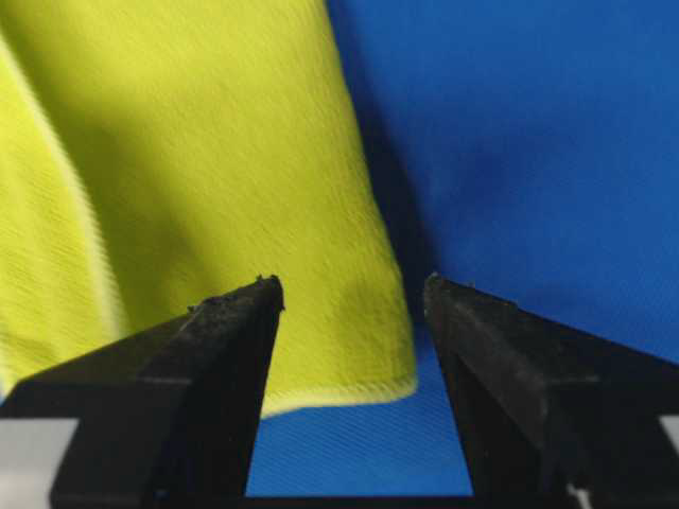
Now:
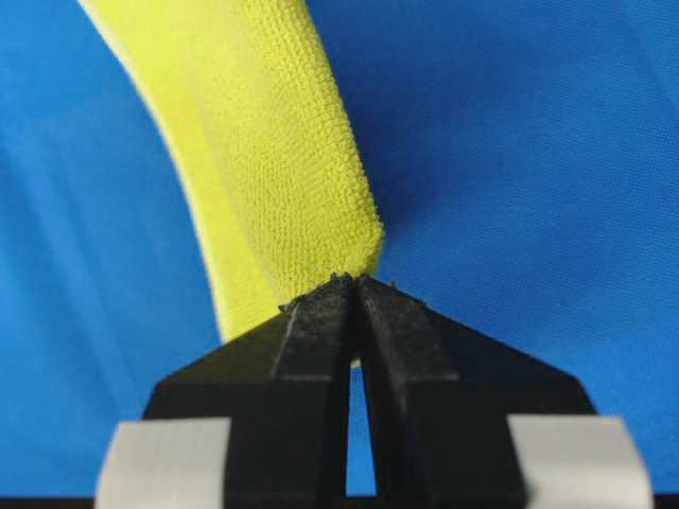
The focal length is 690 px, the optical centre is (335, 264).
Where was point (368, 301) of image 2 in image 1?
on the gripper
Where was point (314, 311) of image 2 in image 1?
on the gripper
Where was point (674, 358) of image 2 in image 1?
out of view
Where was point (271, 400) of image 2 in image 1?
on the gripper
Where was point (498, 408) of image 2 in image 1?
on the gripper
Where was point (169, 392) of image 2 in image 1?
on the gripper
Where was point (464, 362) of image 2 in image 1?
on the gripper
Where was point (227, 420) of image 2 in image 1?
on the gripper
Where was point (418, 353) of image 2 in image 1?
on the gripper
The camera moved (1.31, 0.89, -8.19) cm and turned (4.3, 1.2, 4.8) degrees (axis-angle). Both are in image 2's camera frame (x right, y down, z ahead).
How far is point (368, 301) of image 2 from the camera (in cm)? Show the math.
Match in image 1: it moves with the camera, so can't triangulate
Depth ≈ 12.9 cm
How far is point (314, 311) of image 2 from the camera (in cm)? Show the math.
Match in image 1: it moves with the camera, so can't triangulate
Depth ≈ 12.1 cm
